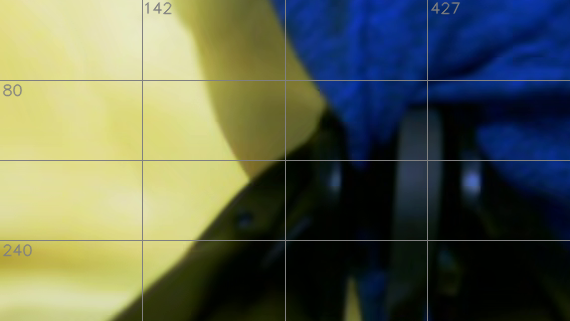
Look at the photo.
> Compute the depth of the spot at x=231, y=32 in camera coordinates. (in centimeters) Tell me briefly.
About 13.9 cm.
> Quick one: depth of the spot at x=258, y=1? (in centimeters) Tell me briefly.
Around 14.2 cm.
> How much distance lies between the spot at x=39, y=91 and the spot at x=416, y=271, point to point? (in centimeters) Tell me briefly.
They're about 8.7 cm apart.
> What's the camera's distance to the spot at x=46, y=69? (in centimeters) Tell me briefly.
Roughly 12.7 cm.
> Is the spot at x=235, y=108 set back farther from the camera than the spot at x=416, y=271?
Yep
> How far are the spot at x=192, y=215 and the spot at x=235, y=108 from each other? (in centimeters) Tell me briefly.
I get 2.8 cm.
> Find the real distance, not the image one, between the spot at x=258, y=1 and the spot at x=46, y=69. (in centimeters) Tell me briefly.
5.0 cm
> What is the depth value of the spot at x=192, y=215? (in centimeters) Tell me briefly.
The camera is 13.7 cm from the spot at x=192, y=215.
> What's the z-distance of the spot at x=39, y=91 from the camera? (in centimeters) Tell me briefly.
Maybe 12.7 cm.
